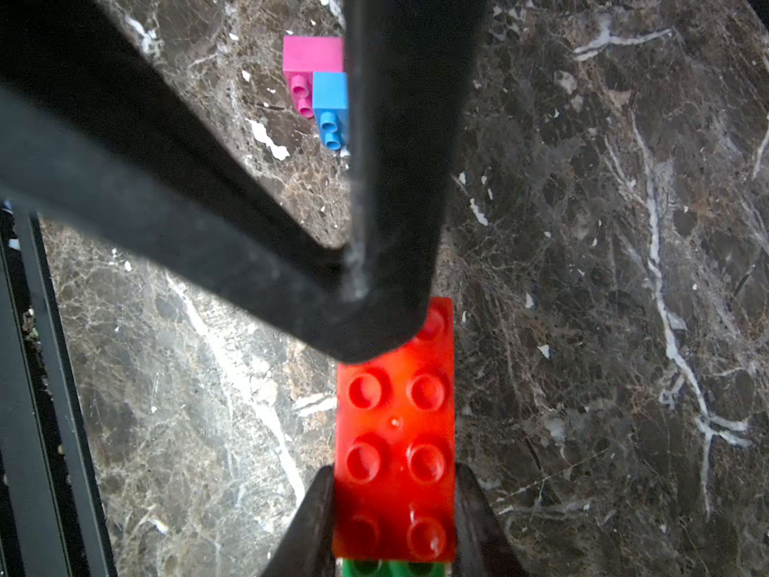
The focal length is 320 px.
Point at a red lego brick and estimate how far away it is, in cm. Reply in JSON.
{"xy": [394, 423], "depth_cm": 7.7}
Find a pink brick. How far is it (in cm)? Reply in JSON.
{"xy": [311, 55], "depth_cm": 17.0}
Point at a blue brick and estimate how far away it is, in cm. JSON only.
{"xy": [330, 82], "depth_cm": 16.8}
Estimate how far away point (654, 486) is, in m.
0.18
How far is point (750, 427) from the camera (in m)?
0.19
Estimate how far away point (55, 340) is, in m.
0.18
